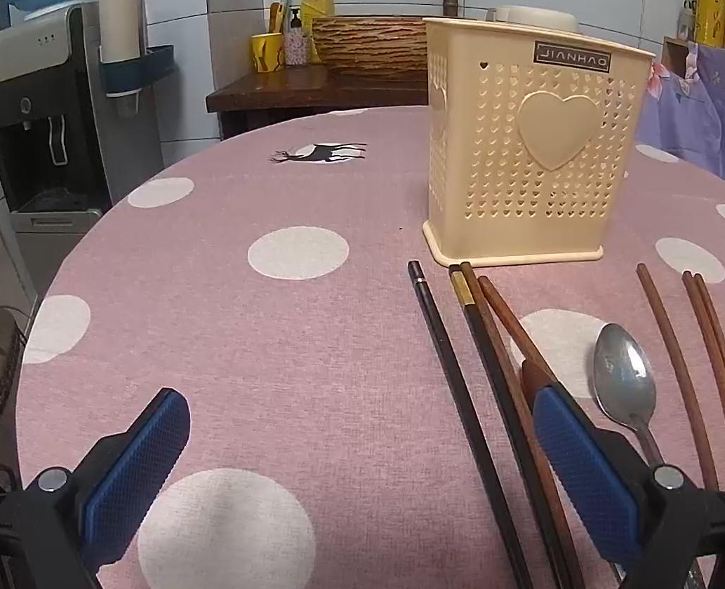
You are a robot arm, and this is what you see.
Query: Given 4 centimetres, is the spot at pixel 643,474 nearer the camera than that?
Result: No.
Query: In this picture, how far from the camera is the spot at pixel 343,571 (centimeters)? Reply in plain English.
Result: Looks like 13.1 centimetres.
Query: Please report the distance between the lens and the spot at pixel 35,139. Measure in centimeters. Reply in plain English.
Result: Approximately 66.4 centimetres.
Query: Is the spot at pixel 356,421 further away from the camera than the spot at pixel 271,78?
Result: No.
